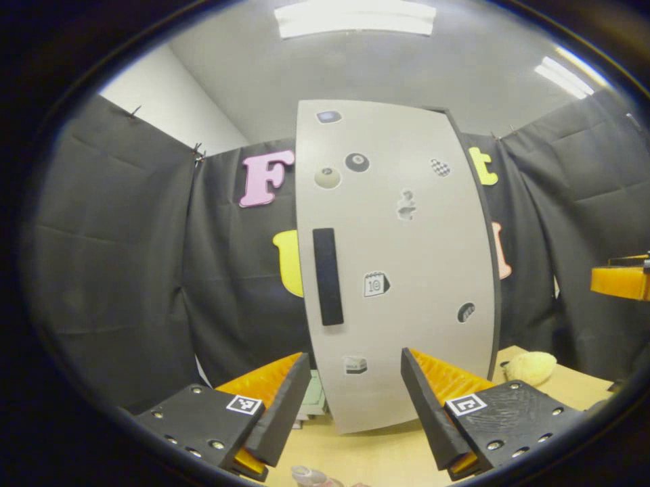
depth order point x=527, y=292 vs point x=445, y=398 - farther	Point x=527, y=292.
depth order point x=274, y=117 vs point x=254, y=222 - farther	Point x=274, y=117.
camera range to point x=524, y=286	65.9 centimetres.
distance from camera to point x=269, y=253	89.4 centimetres.
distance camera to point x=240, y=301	86.6 centimetres.
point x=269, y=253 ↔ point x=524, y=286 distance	117.7 centimetres.
